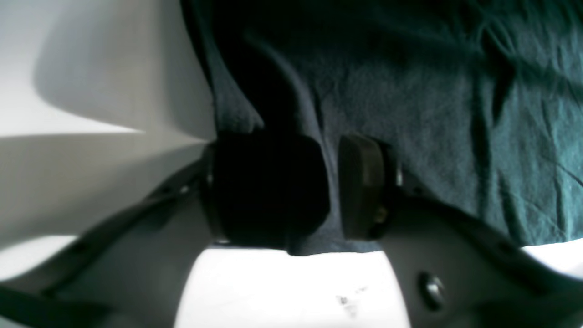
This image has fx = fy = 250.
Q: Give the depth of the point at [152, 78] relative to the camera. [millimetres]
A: 112 mm
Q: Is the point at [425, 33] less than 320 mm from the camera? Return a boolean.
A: true
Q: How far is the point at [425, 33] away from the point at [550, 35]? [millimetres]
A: 103 mm
